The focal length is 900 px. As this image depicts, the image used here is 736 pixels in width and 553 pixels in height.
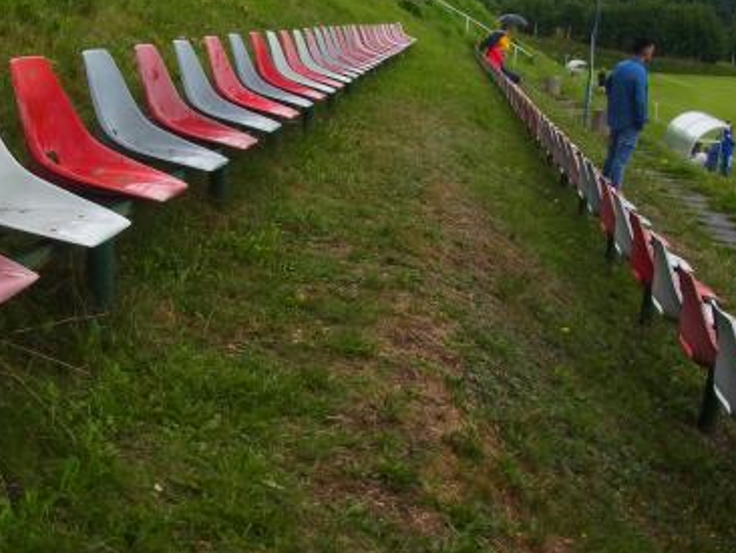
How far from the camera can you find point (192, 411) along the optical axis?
102 inches

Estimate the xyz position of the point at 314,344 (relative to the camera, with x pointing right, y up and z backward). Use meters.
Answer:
(-0.19, -0.24, -3.24)

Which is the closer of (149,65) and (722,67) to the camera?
(149,65)

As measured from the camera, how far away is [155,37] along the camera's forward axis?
243 inches

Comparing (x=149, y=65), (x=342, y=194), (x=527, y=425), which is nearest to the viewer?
(x=527, y=425)

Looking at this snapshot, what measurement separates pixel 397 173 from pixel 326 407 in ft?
11.7

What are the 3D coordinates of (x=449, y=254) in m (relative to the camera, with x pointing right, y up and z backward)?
(0.43, 0.12, -4.86)

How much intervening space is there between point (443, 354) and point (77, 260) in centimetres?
143

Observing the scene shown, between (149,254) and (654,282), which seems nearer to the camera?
(149,254)

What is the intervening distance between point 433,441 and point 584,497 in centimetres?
56

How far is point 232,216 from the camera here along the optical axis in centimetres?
425

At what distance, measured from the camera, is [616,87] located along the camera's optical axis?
8.59m

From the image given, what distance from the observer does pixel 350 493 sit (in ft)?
8.06

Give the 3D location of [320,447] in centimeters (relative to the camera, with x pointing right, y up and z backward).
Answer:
(-14, -49, -260)

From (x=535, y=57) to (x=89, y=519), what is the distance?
40172mm

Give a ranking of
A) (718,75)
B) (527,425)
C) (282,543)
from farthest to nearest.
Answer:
1. (718,75)
2. (527,425)
3. (282,543)

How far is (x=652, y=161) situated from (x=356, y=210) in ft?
35.2

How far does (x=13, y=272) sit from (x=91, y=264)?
2.11ft

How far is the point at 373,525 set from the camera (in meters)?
2.33

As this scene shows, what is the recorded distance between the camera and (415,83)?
11.7m

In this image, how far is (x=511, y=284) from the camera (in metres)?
4.90

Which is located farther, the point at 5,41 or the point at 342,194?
the point at 342,194

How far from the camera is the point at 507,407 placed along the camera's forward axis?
3364mm
